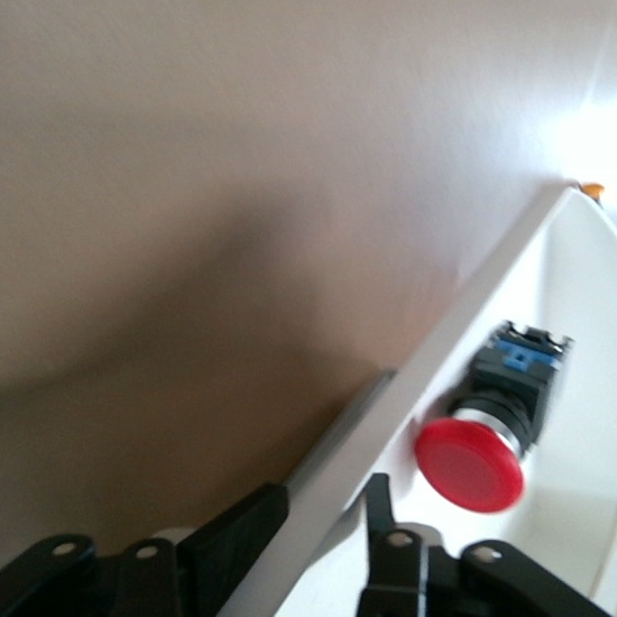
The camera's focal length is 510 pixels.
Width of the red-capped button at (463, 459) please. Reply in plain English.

The red-capped button at (463, 459) measures 0.041 metres across.

